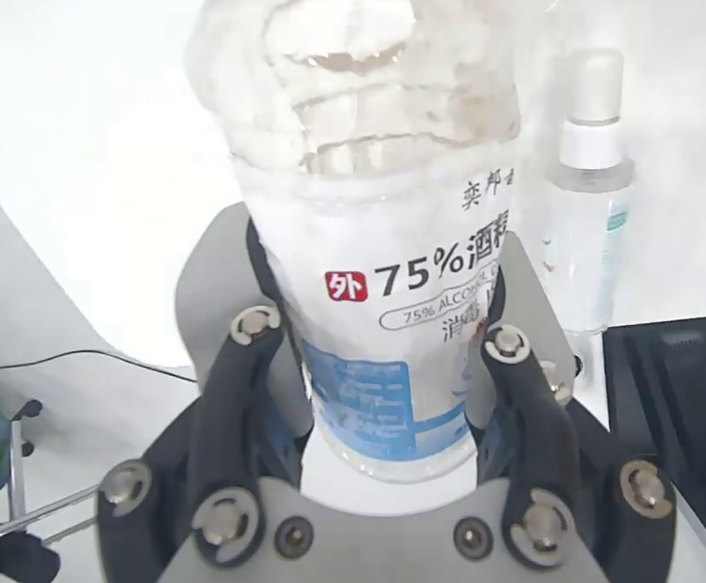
So how far away from us is the spot at pixel x=270, y=24 in this picture? Roughly is fine. Reply in plain English.
It's about 6 cm away.
Tell me the distance from the viewpoint to the bottle located at x=357, y=123. Roughly is fine. Reply in plain English.
About 6 cm.
Which is at less depth: the spot at pixel x=204, y=370 or the spot at pixel x=533, y=422? Reply in plain English.
Should be the spot at pixel x=533, y=422.
depth of the spot at pixel x=156, y=289
Roughly is fine. Reply in plain English.
The depth is 31 cm.
Say the depth of the spot at pixel x=115, y=3. Roughly is fine. Reply in plain English.
19 cm.
What's the as-the-crow-flies distance from the spot at pixel x=115, y=3 to the bottle located at x=357, y=123? Roughly is fine. Reply in plain English.
About 20 cm, straight-line.
